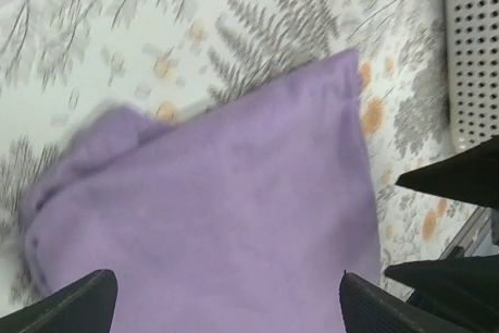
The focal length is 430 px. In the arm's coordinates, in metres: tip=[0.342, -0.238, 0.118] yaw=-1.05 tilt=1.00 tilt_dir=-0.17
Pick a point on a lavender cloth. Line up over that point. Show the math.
Lavender cloth: at (228, 220)
Where the gripper would land: (105, 245)
Gap right in the image ~ 0.076 m
Gap up in the image ~ 0.006 m
Image right, in the arm's axes = (cos(yaw), sin(yaw)) = (cos(-1.05), sin(-1.05)) = (0.498, -0.867)
Image up, in the arm's axes = (-sin(yaw), cos(yaw)) = (0.867, 0.498)
Move = gap right * image right + gap up * image up = 0.076 * (0.498, -0.867) + 0.006 * (0.867, 0.498) = (0.043, -0.063) m
Target = tip + move = (0.342, -0.238) + (0.043, -0.063) = (0.385, -0.301) m
Distance to move = sqrt(0.043**2 + (-0.063)**2) = 0.076 m
Lined up before moving (within 0.02 m)? 0.076 >= 0.02, so no
